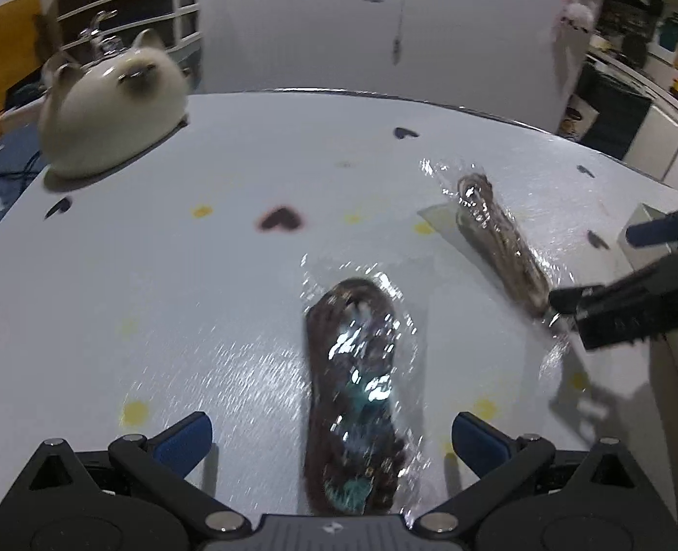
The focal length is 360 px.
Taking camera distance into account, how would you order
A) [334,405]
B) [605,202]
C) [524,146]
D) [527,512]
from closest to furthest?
[527,512], [334,405], [605,202], [524,146]

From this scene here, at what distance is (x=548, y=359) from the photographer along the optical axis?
0.196 metres

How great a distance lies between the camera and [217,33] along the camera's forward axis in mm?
855

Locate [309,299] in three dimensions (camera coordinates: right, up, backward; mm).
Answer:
(-17, -14, -211)

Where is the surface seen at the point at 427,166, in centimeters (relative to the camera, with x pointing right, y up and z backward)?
(8.4, 10.5, -33.0)

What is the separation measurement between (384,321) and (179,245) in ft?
0.501

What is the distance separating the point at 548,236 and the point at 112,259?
13.76 inches

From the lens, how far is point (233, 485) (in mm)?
136

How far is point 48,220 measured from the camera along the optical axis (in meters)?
0.254

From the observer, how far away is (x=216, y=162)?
31.1 centimetres

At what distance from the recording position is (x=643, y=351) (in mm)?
207

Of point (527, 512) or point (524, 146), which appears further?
point (524, 146)

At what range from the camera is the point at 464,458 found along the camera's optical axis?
11.7 centimetres

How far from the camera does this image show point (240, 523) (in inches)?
2.12

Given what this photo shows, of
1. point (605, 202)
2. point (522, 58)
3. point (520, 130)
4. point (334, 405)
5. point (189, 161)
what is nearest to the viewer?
point (334, 405)

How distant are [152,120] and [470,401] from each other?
37.3 centimetres

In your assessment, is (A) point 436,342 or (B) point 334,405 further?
(A) point 436,342

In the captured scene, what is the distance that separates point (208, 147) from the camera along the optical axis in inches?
13.04

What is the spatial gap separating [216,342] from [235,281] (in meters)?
0.044

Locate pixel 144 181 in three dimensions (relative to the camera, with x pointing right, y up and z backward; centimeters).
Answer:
(-17.3, 9.1, -29.0)

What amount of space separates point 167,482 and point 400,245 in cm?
21.2

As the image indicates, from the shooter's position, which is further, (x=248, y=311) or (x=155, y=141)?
(x=155, y=141)

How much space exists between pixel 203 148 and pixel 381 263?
0.222 metres
